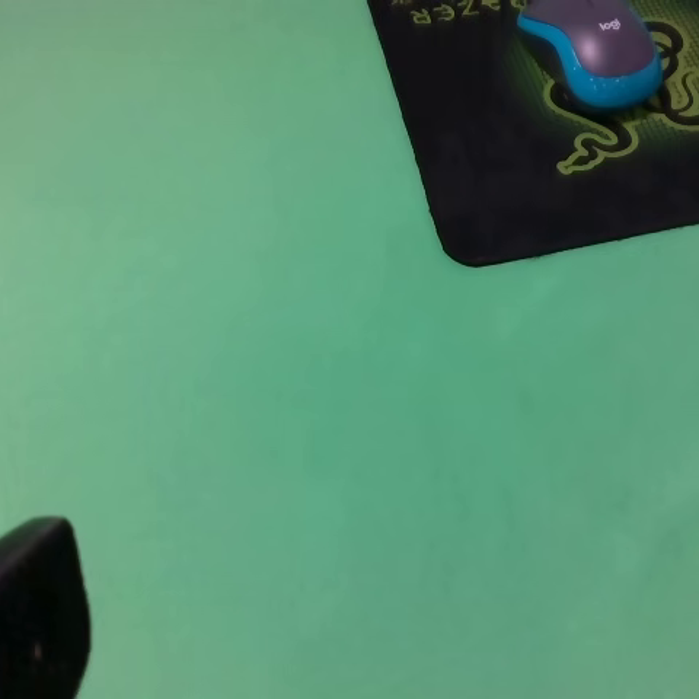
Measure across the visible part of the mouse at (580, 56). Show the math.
Actual size ~ 7.1 cm
Edges: (533, 56), (658, 56)
Size in pixels = 658 - 533 = 125 px
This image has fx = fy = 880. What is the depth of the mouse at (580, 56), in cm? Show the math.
Distance from the camera = focal length * actual size / size in pixels = 880 * 7.1 / 125 = 50.0 cm
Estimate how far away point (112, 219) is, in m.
0.47
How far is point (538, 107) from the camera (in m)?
0.51
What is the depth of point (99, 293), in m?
0.44
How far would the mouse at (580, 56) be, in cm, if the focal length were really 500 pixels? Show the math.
Distance from the camera = focal length * actual size / size in pixels = 500 * 7.1 / 125 = 28.4 cm
